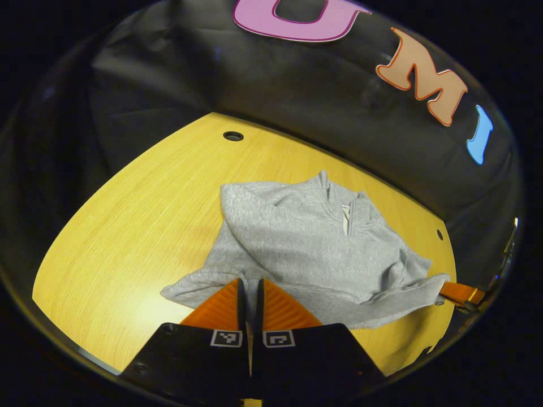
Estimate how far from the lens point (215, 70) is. Roughly 309 millimeters.
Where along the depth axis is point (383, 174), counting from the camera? Roughly 480 millimeters.
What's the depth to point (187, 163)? Roughly 326 millimeters.
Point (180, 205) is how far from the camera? Roughly 258 millimeters.
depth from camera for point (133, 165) Roughly 281 millimeters.
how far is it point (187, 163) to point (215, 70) Roughly 279 millimeters.
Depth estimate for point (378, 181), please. Roughly 505 millimeters.
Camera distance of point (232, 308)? Roughly 91 millimeters.
